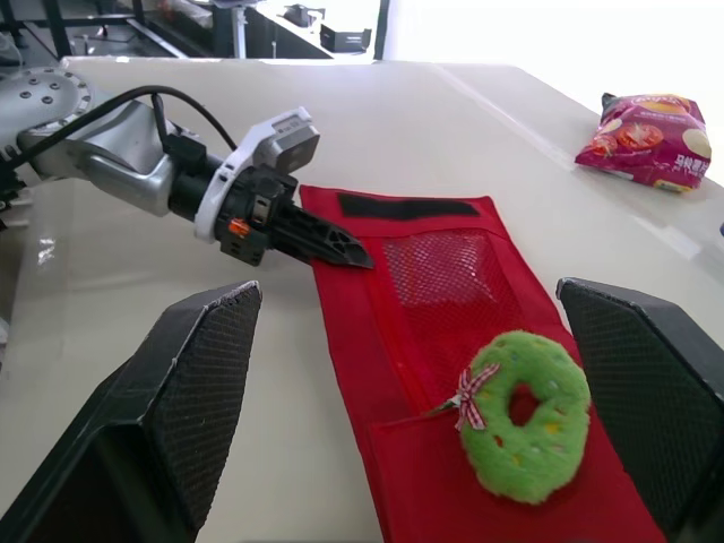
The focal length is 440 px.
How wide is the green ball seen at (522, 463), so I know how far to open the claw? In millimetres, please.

Probably around 47 millimetres.

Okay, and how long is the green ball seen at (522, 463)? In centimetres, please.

close to 7.7 centimetres

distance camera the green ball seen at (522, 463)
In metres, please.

The depth is 0.187 metres.

